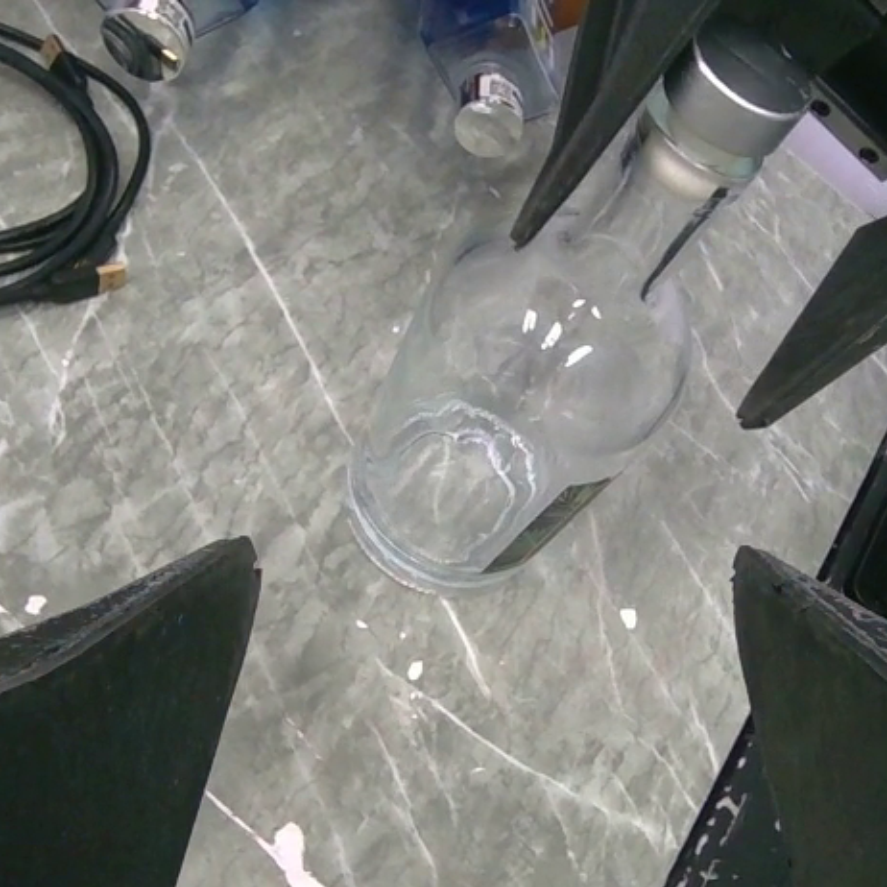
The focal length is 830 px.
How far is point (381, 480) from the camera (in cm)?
31.4
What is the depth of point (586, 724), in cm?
35.7
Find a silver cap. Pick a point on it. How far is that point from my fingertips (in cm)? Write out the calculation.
Where the fingertips would meet: at (491, 563), depth: about 14.9 cm
Silver cap: at (734, 85), depth: about 18.1 cm
Ahead = object depth - fingertip depth = 18.1 - 14.9 = 3.2 cm
Right of the fingertips: about 5.2 cm
Down from the fingertips: about -10.1 cm
Total distance = sqrt(ahead^2 + right^2 + down^2) = sqrt(3.2^2 + 5.2^2 + (-10.1)^2) = 11.8 cm
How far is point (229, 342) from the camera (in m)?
0.379
